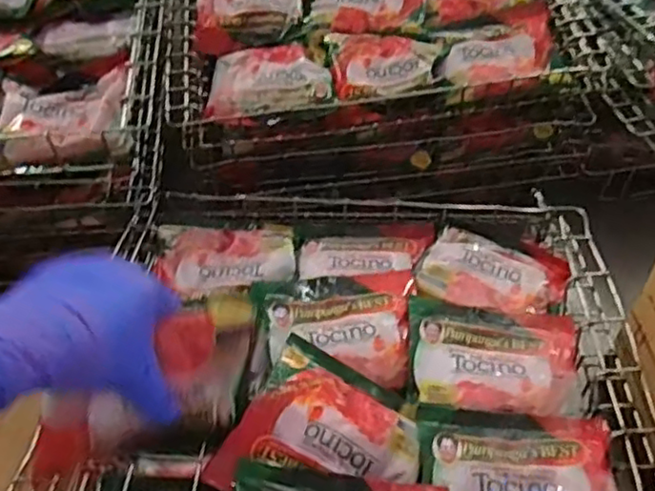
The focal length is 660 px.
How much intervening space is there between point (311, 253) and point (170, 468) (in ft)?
0.780

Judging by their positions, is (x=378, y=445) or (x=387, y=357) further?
(x=387, y=357)

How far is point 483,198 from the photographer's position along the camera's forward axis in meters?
0.793

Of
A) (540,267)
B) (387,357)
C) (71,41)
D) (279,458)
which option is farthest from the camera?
(71,41)

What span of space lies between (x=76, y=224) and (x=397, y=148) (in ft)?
1.183

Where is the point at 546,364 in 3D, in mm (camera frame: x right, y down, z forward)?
(187, 102, 560)

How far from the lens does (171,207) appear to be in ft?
2.236

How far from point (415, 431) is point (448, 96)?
1.179ft

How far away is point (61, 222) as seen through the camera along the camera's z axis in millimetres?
683

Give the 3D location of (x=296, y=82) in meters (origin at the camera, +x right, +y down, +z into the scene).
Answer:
(-0.034, -0.178, 0.715)

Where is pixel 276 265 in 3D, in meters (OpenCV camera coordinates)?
(-0.049, 0.019, 0.647)

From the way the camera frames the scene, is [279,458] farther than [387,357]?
No

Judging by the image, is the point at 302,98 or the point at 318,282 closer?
the point at 318,282

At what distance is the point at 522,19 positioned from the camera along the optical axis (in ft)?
2.428

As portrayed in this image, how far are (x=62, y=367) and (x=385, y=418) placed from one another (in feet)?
0.820

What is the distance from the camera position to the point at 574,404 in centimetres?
53.2

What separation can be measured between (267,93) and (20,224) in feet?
0.949

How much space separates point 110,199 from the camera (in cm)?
68.4

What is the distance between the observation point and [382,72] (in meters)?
0.716

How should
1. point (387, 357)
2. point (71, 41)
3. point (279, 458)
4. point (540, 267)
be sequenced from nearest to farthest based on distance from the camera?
1. point (279, 458)
2. point (387, 357)
3. point (540, 267)
4. point (71, 41)

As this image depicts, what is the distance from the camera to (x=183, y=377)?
45.3 centimetres

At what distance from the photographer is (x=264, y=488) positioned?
466 mm

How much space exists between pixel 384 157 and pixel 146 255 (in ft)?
0.975
